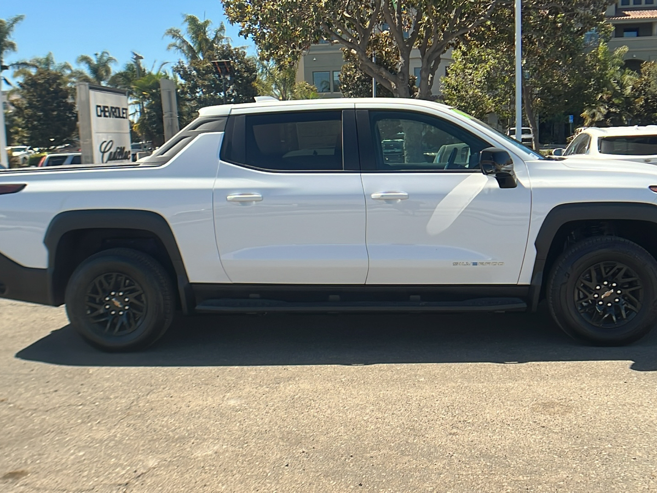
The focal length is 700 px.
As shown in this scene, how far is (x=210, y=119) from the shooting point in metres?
5.38

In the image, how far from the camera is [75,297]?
5.20m

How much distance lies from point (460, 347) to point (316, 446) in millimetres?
1927

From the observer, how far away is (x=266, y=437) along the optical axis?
382 centimetres

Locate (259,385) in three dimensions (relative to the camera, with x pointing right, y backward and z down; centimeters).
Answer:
(-45, -463, 91)

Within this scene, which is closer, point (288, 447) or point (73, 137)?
point (288, 447)

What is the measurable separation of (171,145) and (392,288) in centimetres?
203

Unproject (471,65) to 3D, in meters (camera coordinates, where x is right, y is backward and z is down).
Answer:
(6.98, -33.88, -8.82)

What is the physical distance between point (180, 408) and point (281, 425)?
0.70 m

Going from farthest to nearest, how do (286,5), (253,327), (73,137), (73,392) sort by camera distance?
(73,137) > (286,5) > (253,327) > (73,392)

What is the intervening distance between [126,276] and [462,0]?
14001 mm

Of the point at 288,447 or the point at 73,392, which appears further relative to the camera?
the point at 73,392

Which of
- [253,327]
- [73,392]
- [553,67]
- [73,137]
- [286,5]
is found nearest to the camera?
[73,392]

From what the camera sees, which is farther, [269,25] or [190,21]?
[190,21]

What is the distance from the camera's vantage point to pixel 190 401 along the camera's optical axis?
14.4ft

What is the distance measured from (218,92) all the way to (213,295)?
40720 mm

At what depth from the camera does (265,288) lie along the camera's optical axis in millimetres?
5171

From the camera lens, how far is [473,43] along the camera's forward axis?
21.6 metres

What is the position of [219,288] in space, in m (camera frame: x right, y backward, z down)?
(-0.81, -5.21, 0.31)

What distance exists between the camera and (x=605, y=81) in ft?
123

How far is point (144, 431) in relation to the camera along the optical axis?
3946 mm

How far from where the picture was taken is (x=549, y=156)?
5.85 m

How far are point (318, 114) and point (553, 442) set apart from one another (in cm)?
291
